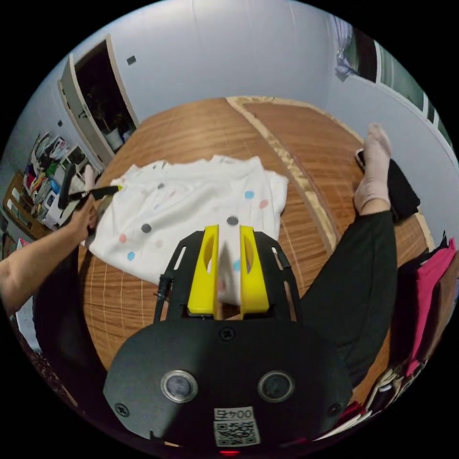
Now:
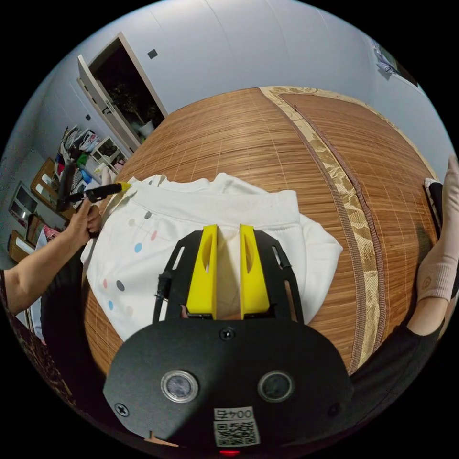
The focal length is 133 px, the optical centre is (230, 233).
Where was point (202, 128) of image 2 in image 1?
[186, 131]
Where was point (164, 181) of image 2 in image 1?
[166, 165]
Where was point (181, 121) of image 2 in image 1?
[161, 126]
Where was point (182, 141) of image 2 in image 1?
[171, 140]
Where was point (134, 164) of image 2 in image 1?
[124, 160]
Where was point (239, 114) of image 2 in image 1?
[214, 121]
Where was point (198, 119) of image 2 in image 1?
[178, 124]
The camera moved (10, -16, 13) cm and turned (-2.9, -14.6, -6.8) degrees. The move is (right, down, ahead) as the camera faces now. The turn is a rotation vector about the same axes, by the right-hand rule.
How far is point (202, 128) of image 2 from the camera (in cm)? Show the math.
Same point in image 1: (186, 131)
Lens distortion: too large to triangulate
Depth ~ 48.2 cm
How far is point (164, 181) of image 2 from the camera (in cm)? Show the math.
Same point in image 1: (166, 165)
Lens distortion: too large to triangulate
Depth ~ 35.0 cm
